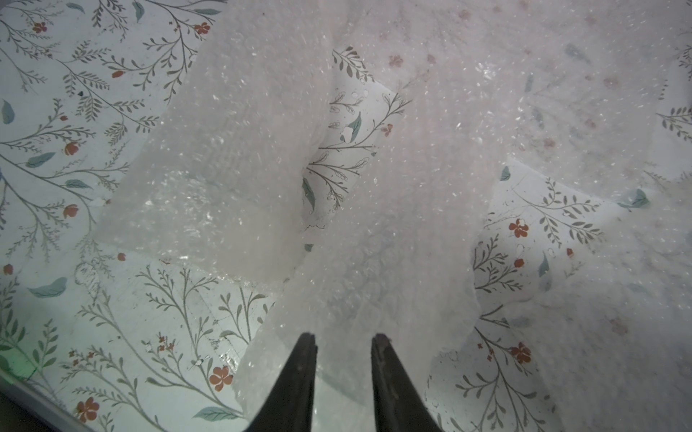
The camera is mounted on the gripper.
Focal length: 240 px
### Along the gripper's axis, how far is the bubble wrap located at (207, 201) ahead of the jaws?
0.047 m

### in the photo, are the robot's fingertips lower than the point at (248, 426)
no

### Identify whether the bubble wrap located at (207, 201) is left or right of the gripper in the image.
left

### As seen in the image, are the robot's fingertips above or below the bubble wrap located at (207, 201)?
below

